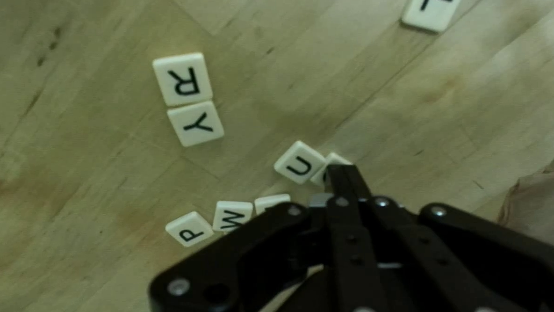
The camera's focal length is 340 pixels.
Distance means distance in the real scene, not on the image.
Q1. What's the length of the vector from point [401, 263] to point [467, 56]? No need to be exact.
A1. about 10 cm

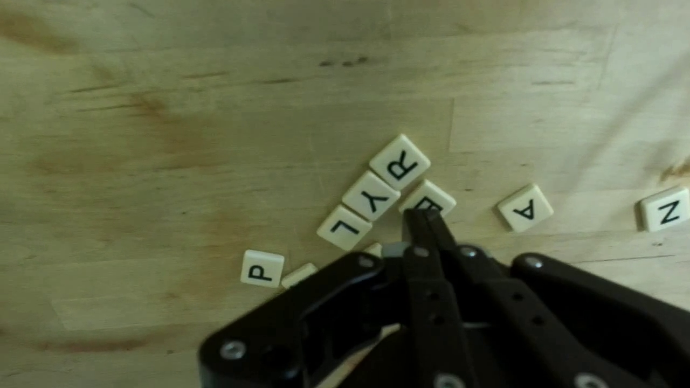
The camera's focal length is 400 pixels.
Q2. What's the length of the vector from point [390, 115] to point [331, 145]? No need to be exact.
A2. about 3 cm

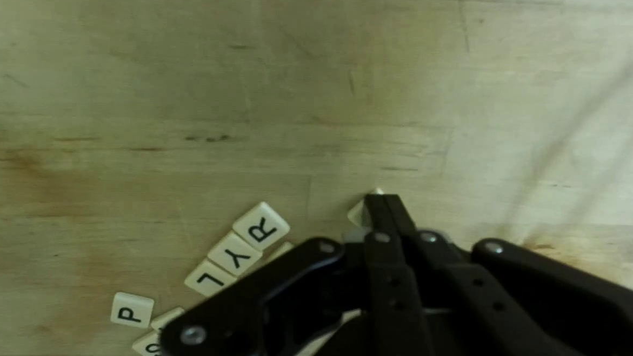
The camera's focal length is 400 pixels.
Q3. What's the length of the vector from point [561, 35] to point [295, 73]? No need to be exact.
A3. about 10 cm

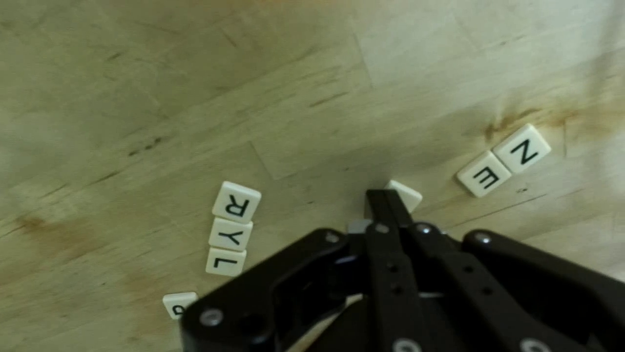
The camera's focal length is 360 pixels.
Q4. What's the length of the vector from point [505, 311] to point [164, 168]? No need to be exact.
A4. about 14 cm

